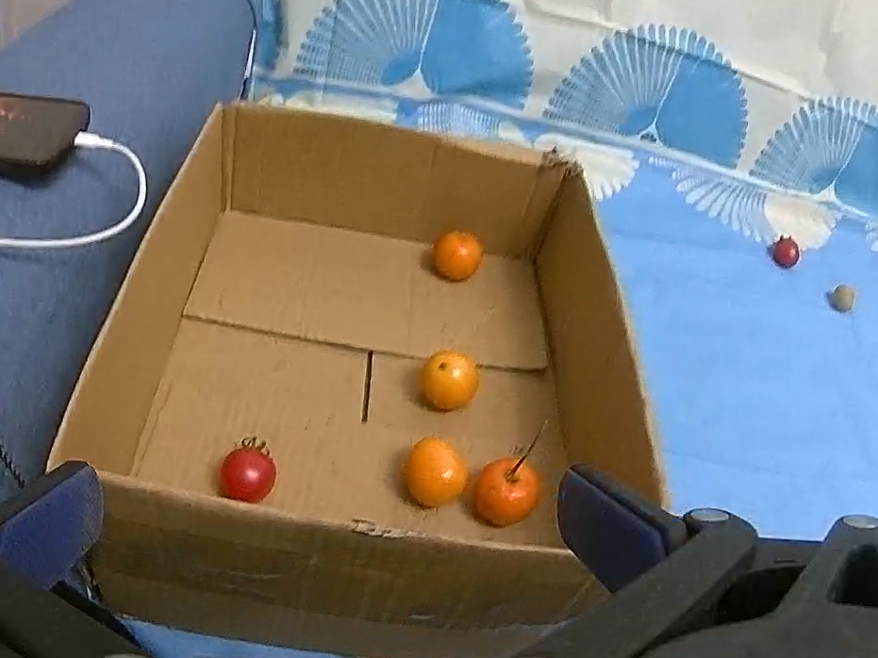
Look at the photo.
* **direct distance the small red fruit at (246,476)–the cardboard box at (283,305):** 16.1 cm
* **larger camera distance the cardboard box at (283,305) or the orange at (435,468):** The cardboard box
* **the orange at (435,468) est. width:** 3.4 cm
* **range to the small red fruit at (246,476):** 36.8 cm
